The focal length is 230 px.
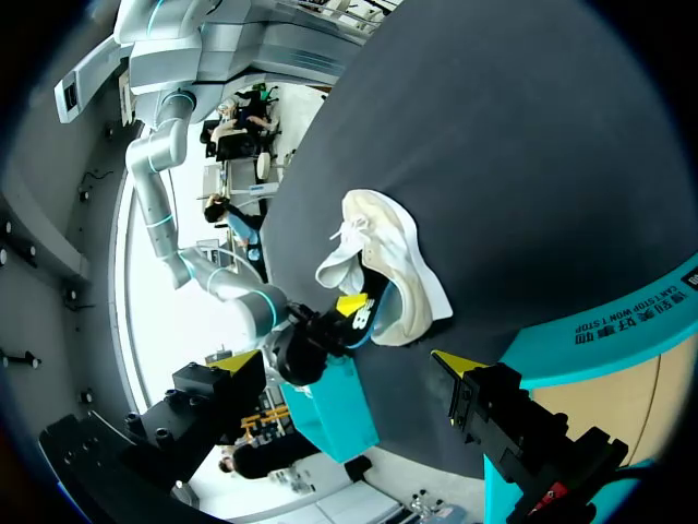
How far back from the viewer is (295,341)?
319mm

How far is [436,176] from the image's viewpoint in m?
0.310

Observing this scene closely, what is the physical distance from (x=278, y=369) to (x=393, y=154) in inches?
15.74

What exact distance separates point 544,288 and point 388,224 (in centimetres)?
23.8

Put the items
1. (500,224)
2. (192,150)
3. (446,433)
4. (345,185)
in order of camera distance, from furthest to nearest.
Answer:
1. (192,150)
2. (345,185)
3. (446,433)
4. (500,224)

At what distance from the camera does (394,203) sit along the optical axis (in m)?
0.355

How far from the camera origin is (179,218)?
284.6 centimetres

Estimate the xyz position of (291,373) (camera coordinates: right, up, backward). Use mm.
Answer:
(-76, -145, -286)

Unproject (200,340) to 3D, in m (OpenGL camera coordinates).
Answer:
(-1.992, -0.981, -2.562)

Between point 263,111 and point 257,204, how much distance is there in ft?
5.873

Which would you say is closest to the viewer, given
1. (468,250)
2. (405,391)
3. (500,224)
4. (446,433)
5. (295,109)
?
(500,224)

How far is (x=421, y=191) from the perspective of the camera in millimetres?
340

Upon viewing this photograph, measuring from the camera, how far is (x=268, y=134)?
3.145 metres

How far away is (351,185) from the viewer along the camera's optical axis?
0.484 meters

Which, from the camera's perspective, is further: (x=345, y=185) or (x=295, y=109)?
(x=295, y=109)

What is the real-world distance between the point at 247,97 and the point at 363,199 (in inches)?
172.87

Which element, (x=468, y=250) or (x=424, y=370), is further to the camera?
(x=424, y=370)

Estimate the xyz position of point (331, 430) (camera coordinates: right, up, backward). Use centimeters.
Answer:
(-4.0, -40.4, -46.9)

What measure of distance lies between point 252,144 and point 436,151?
3484 millimetres

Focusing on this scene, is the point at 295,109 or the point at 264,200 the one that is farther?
the point at 264,200

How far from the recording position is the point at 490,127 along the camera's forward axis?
22.0cm

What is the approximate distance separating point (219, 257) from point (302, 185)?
9.311 feet

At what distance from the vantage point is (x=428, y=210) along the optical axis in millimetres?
335
